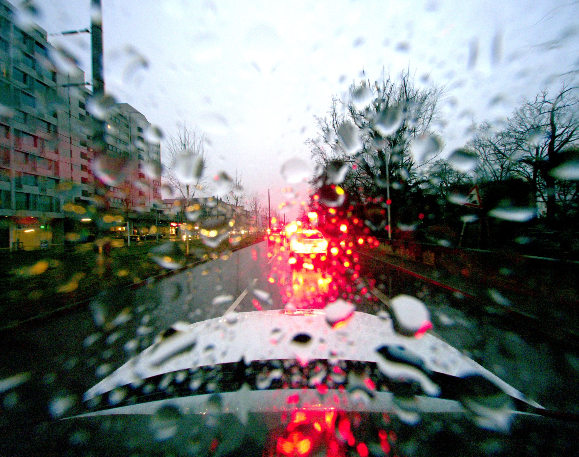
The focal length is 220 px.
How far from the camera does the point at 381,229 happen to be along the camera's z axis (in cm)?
1614

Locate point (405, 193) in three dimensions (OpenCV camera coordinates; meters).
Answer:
(7.83, -2.34, 15.12)

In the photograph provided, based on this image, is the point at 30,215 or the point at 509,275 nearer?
the point at 509,275

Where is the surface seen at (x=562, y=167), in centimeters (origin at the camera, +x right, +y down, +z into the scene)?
(695, -153, 559)

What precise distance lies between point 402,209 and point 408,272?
361 inches

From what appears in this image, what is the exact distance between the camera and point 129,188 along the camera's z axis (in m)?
63.7

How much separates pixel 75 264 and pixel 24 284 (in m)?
3.58

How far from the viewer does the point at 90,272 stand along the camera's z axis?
7425 millimetres

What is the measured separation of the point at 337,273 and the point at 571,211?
7.35 m

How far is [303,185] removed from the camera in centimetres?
6232

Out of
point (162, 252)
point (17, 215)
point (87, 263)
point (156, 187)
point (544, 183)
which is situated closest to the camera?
point (544, 183)

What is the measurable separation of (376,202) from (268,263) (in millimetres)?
11696

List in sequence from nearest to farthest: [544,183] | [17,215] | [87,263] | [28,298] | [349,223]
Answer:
1. [28,298]
2. [544,183]
3. [87,263]
4. [349,223]
5. [17,215]

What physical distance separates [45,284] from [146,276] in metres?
2.46

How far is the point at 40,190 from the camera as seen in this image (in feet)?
105

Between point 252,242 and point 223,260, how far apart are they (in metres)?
11.4

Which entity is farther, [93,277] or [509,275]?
[93,277]

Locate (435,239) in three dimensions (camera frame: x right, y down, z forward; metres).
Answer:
(7.76, 0.66, 11.81)

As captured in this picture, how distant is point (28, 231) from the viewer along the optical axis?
1367 inches

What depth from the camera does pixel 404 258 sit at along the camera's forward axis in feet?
31.2

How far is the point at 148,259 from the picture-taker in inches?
421

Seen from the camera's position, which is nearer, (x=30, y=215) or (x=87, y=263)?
(x=87, y=263)

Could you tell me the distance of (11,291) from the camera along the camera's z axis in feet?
17.8
